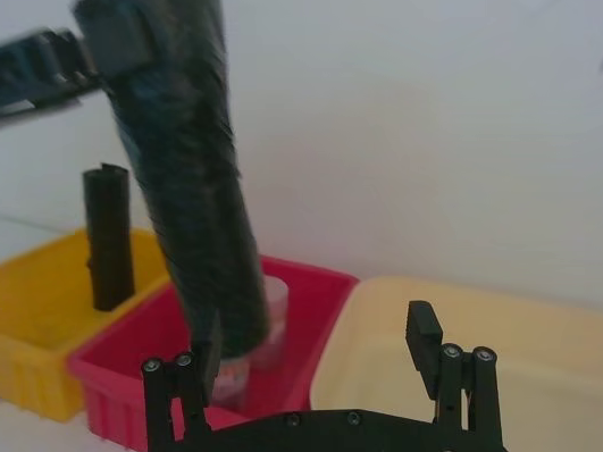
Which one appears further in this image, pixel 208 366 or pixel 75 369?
pixel 75 369

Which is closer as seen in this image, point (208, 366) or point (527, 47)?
point (208, 366)

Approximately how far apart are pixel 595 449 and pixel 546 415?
0.139 ft

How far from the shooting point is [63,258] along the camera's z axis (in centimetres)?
52.7

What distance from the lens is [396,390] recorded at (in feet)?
1.42

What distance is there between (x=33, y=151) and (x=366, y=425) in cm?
72.6

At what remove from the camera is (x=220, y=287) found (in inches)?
7.52

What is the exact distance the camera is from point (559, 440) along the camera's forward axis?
38.9 centimetres

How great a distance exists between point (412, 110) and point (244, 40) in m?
0.21

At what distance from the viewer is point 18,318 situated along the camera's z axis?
1.567 feet

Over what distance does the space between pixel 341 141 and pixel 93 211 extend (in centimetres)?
28.3

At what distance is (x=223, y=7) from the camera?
1.684ft

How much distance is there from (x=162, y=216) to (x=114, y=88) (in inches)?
2.06

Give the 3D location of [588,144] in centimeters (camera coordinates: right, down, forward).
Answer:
(29.2, -8.3, 45.5)

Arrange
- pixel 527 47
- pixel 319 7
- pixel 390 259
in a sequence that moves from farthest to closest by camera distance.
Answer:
pixel 390 259 > pixel 319 7 > pixel 527 47

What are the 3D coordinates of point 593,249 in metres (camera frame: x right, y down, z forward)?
(0.314, 0.025, 0.485)

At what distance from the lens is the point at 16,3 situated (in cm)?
60.1

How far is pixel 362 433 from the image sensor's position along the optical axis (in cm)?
11.0

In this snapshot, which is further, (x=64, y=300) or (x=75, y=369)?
(x=64, y=300)

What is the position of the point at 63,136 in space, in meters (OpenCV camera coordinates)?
(-0.351, -0.131, 0.646)

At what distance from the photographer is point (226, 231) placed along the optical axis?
0.614ft

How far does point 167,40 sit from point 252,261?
96 mm

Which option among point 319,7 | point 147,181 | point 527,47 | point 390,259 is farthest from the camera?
point 390,259
